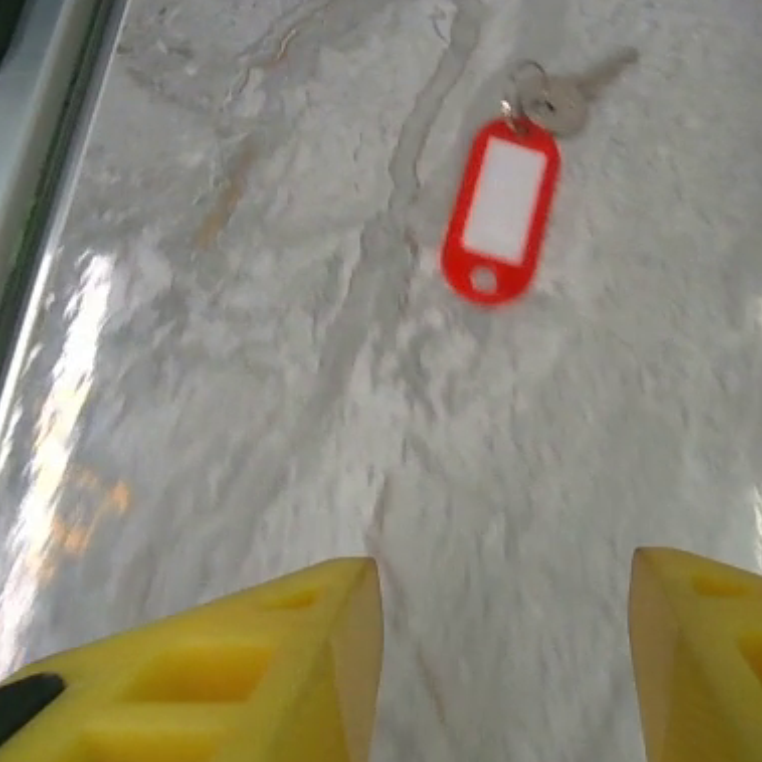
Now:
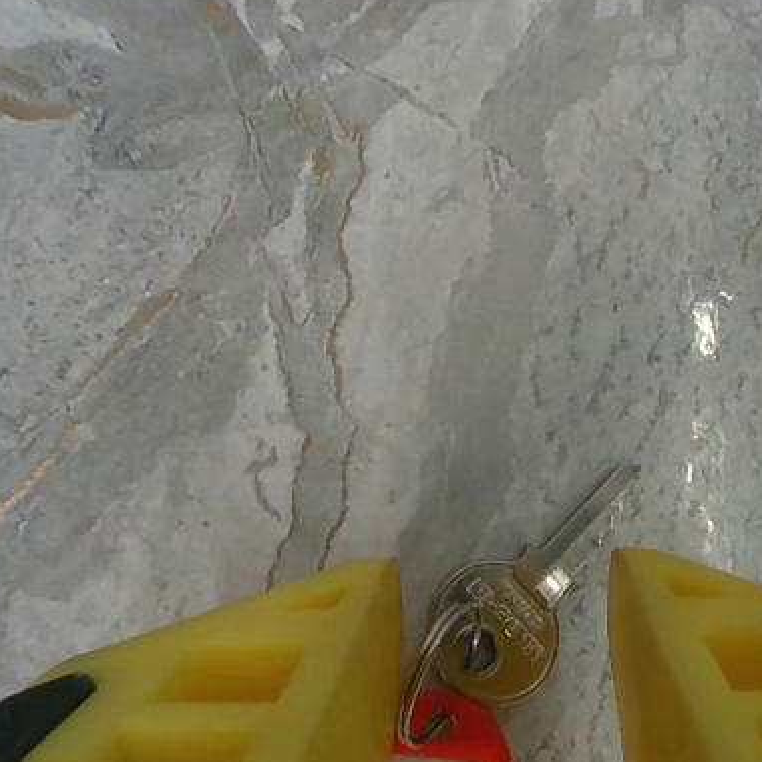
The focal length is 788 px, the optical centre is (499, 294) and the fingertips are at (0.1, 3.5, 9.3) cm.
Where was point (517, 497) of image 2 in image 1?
[567, 54]
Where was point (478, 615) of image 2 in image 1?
[546, 95]
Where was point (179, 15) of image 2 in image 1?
out of view
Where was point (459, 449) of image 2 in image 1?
[537, 27]
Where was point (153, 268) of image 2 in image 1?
out of view
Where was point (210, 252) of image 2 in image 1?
out of view
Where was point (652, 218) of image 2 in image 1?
out of view
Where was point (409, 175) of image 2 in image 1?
out of view
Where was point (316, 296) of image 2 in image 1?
out of view
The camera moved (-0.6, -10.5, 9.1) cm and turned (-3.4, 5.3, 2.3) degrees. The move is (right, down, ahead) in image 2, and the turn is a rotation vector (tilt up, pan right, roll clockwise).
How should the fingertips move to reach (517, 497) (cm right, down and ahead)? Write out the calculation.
In image 1: (567, 54)
Lens distortion: small
Corrected for the turn = (567, 54) rotated by (3.4, -5.3, -2.3) degrees = (484, 2)
Disparity in y = 2 - 497 = -495 px
Pixels from centre = 2 - 294 = -292 px
Depth = (focal length * move down - pixels from centre * move ahead) / disparity = (788 * (-10.5) - (-292) * 9.1) / (-495) = (-8274 - (-2657.2)) / (-495) = -5616.8 / (-495) = 11.3 cm
Right of the camera = (x - centre x) * depth / focal length = (517 - 499) * 11.3 / 788 = 0.3 cm
Down from the camera = (y - centre y) * depth / focal length = (497 - 294) * 11.3 / 788 = 2.9 cm
From the fingertips = (right, down, depth) - fingertips = (0.3, 2.9, 11.3) - (0.1, 3.5, 9.3) = (0.2, -0.6, 2.0) cm
Between the fingers? no
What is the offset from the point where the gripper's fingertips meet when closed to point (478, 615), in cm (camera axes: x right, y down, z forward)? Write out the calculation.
In image 1: (546, 95)
Lens distortion: small
Corrected for the turn = (546, 95) rotated by (3.4, -5.3, -2.3) degrees = (464, 44)
Disparity in y = 44 - 615 = -571 px
Pixels from centre = 44 - 294 = -250 px
Depth = (focal length * move down - pixels from centre * move ahead) / disparity = (788 * (-10.5) - (-250) * 9.1) / (-571) = (-8274 - (-2275)) / (-571) = -5999 / (-571) = 10.5 cm
Right of the camera = (x - centre x) * depth / focal length = (478 - 499) * 10.5 / 788 = -0.3 cm
Down from the camera = (y - centre y) * depth / focal length = (615 - 294) * 10.5 / 788 = 4.3 cm
From the fingertips = (right, down, depth) - fingertips = (-0.3, 4.3, 10.5) - (0.1, 3.5, 9.3) = (-0.4, 0.8, 1.2) cm
Between the fingers? maybe
